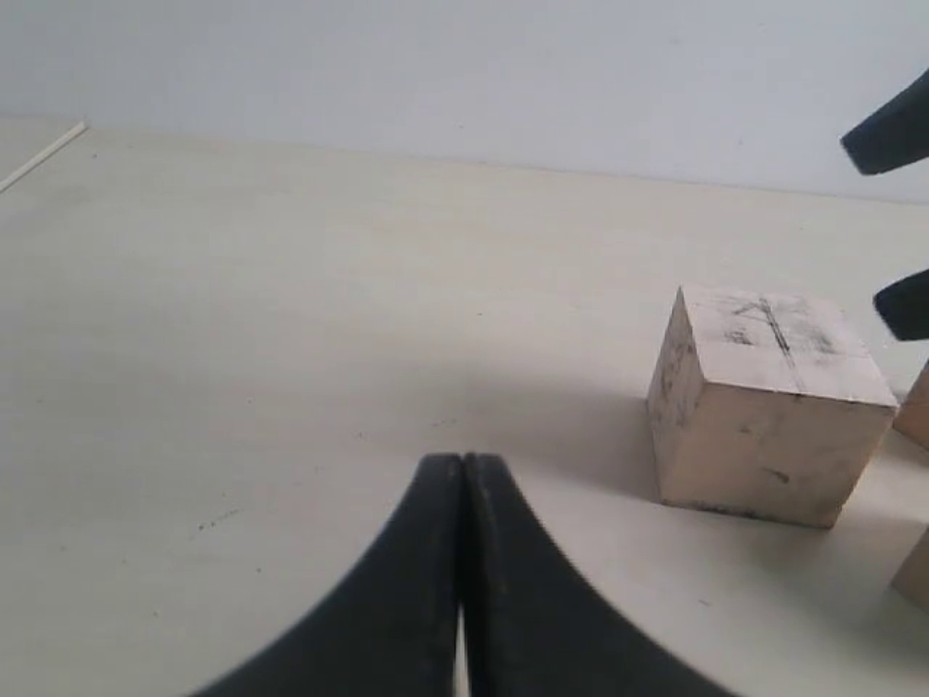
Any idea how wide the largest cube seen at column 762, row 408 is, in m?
0.110 meters
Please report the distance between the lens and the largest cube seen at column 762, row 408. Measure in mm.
299 millimeters
